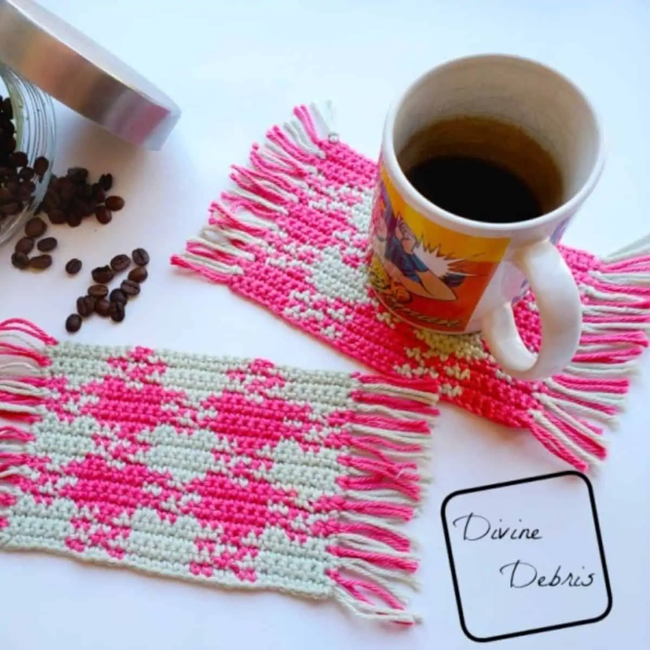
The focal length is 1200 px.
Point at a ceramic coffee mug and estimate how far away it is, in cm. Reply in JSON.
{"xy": [479, 245], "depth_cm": 45.0}
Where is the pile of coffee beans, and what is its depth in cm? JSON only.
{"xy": [59, 210], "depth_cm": 55.5}
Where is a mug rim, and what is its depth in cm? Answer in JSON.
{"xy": [471, 223], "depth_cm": 44.3}
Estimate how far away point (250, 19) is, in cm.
59.9
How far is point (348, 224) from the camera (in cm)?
55.7
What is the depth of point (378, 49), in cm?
59.4
